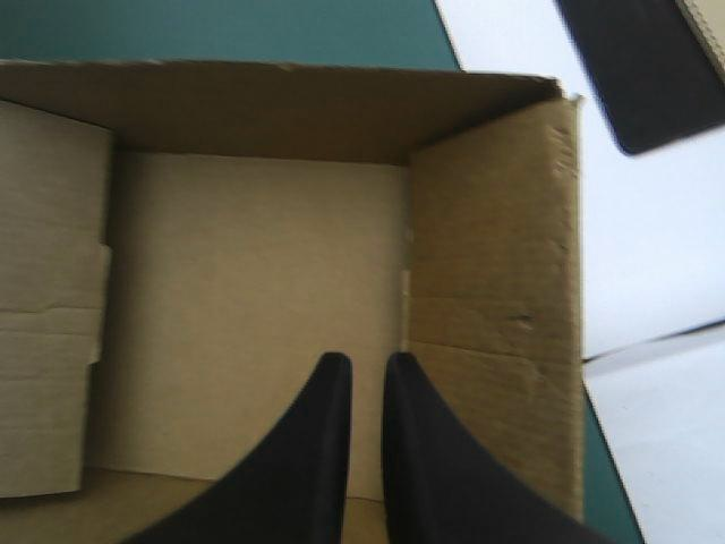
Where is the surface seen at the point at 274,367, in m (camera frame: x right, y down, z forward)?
(-0.046, 0.065, 0.297)

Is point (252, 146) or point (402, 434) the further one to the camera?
point (252, 146)

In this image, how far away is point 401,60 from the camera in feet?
1.040

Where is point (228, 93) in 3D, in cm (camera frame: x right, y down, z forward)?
(-5.2, -6.0, 22.0)

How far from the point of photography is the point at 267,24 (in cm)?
32.7

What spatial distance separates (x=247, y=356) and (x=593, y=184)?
0.206 meters

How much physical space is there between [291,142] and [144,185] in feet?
0.313

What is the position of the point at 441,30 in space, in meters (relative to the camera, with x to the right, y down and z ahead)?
(0.045, -0.122, 0.319)

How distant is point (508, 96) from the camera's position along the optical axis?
0.206 meters

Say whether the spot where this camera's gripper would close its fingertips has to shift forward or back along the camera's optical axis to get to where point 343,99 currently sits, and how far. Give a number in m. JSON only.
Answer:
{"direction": "forward", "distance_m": 0.095}

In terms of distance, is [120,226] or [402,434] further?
[120,226]

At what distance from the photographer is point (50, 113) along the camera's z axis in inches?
10.19

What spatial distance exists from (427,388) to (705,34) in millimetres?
303

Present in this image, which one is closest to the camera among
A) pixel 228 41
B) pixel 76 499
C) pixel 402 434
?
pixel 402 434

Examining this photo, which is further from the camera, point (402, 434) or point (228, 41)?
point (228, 41)

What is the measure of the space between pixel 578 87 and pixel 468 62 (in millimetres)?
61

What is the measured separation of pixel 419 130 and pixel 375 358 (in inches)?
4.72

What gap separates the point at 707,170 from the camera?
29.5cm

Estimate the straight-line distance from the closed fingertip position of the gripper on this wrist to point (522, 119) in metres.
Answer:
0.130

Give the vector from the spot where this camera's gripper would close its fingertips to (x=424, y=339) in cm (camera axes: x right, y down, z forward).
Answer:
(2.9, 1.3, 14.6)

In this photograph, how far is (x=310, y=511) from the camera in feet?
0.213

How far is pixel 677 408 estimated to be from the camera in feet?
0.923

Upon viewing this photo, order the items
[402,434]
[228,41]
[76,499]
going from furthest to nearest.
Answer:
1. [228,41]
2. [76,499]
3. [402,434]

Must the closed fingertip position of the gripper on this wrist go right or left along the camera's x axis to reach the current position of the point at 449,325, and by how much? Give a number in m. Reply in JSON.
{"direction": "right", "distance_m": 0.038}

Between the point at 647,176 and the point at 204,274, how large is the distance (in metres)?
0.243

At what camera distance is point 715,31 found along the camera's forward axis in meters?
0.306

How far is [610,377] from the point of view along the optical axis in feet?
0.939
